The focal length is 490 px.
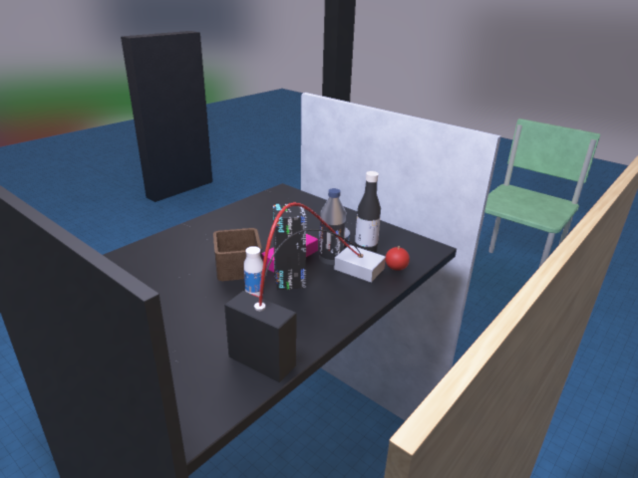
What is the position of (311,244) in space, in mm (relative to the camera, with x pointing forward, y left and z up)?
(1292, 20, -14)

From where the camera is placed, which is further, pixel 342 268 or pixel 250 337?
pixel 342 268

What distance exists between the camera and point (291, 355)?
0.91 meters

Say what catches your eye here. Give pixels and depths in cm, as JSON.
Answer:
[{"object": "bottle", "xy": [337, 223], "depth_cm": 120.8}, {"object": "bin", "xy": [235, 259], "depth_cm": 116.5}]

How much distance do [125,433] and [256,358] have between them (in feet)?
0.82

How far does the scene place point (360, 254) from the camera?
3.908 feet

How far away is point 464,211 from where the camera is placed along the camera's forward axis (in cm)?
142.7

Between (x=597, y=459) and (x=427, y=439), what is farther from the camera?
(x=597, y=459)

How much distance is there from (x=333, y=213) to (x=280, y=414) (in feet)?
3.53

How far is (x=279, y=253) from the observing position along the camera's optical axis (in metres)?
1.11

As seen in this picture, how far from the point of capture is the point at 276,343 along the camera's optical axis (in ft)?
2.81

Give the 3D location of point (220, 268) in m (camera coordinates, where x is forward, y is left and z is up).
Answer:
(1.168, 0.235, -0.070)

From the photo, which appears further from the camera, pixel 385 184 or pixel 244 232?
pixel 385 184

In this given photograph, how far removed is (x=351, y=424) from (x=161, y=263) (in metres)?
1.07

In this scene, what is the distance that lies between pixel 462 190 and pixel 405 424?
1109 mm

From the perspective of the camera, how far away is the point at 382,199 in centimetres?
160.8

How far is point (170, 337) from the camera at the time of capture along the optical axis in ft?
3.29

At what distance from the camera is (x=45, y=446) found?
178.1 cm
